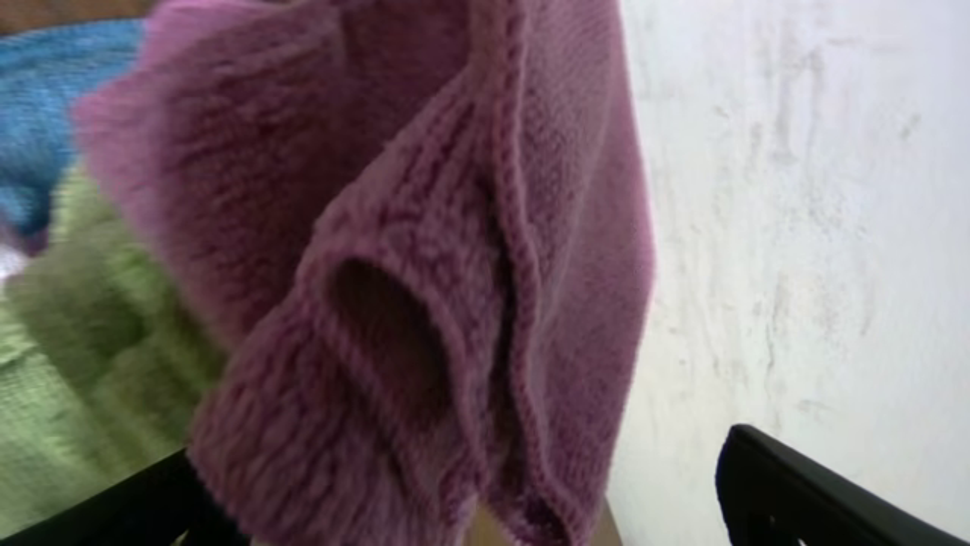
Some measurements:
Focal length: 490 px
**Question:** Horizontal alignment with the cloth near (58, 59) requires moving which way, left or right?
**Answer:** Left

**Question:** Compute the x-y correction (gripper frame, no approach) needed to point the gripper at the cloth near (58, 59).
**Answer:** 128 mm to the left, then 65 mm up

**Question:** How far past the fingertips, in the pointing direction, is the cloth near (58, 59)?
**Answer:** 87 mm

